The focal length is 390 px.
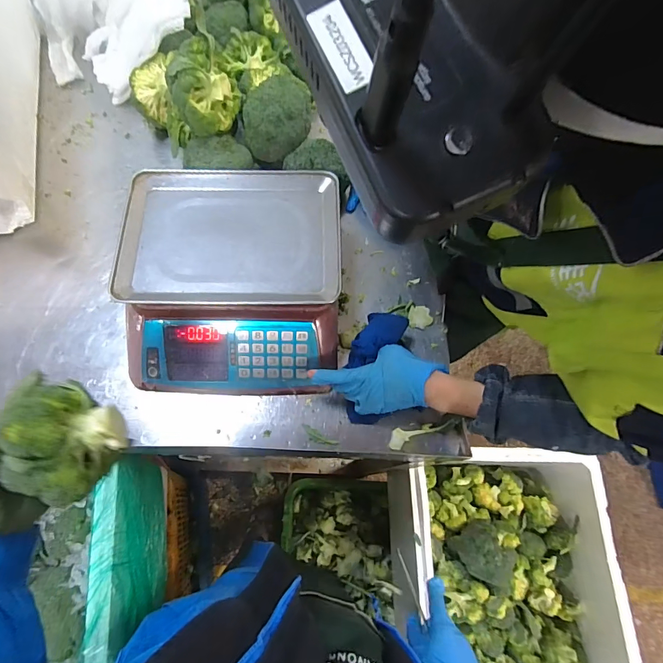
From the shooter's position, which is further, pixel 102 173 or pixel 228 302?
pixel 102 173

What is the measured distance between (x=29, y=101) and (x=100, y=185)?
219 mm

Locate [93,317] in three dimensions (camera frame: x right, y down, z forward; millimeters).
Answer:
(-406, -22, 618)

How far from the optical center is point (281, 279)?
1.851 ft

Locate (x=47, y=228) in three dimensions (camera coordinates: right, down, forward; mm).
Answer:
(-532, -190, 685)

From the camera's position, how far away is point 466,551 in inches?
33.48

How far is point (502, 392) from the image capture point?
0.480 meters

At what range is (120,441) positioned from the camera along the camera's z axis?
33.7 cm

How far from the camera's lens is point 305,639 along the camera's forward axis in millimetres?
294

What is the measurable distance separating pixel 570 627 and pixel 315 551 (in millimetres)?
615

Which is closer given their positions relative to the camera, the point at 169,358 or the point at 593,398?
the point at 593,398

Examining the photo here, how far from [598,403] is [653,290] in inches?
6.00

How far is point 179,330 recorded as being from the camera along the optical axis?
556mm

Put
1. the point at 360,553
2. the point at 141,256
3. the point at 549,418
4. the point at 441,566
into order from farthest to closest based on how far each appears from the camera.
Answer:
1. the point at 360,553
2. the point at 441,566
3. the point at 141,256
4. the point at 549,418

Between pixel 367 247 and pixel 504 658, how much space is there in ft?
2.979

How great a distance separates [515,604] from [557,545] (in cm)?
16.2

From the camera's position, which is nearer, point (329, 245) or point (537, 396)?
point (537, 396)

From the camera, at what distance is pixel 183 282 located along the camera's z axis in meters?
0.547

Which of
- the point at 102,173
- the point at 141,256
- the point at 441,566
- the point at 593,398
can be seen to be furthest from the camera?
the point at 441,566

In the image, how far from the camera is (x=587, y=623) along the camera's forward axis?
831 mm

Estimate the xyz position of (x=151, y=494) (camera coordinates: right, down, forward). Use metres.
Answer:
(-0.323, 0.290, 0.635)

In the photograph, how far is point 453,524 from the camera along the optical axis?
914 mm

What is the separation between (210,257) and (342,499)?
87.8 centimetres
